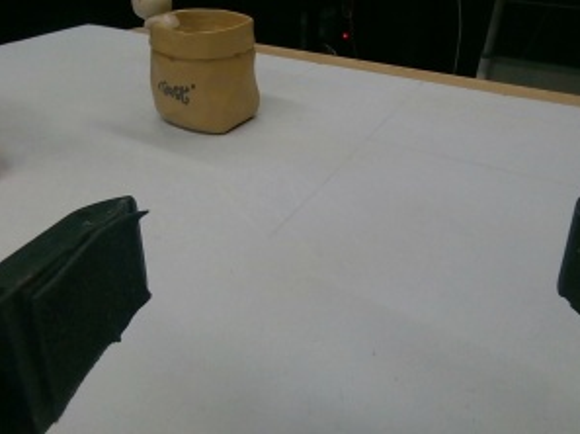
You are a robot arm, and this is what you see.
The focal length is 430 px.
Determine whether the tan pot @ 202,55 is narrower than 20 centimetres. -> Yes
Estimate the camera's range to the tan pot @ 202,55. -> 29.0 centimetres
